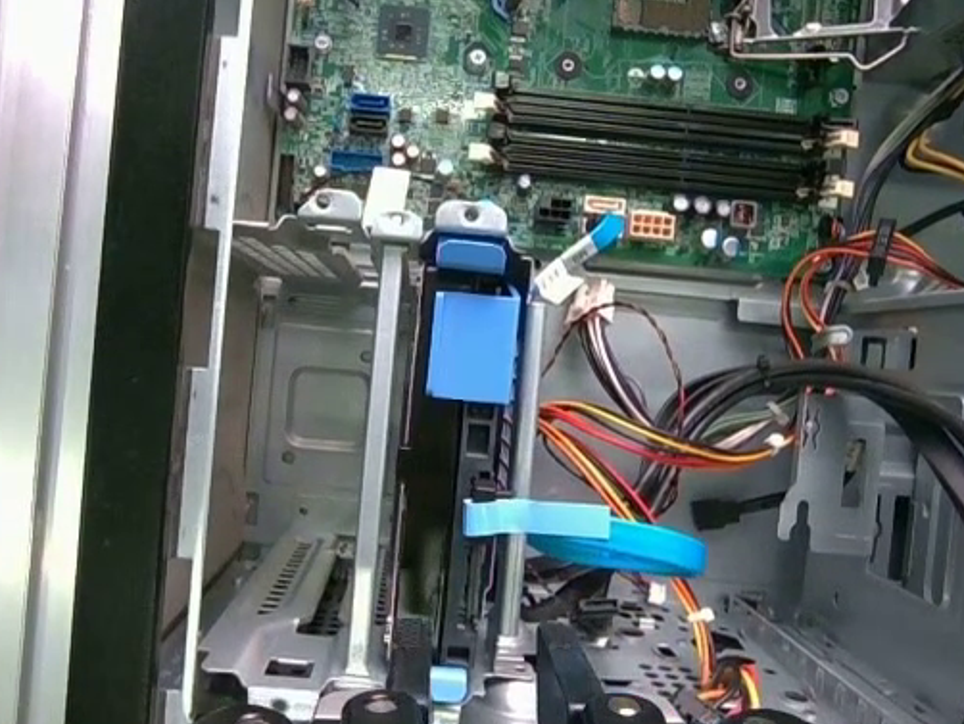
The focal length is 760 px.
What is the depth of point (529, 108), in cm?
31.7
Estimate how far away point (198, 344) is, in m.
0.173
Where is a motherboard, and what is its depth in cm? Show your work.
Location: (515, 47)
Edges: (288, 51), (851, 88)
Span in pixels = √((851 - 288)² + (88 - 51)²) = 564 px
True span ≈ 24.1 cm
Depth = focal length · true span / span in pixels = 760 · 24.1 / 564 = 32.5 cm
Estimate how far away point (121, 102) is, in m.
0.165
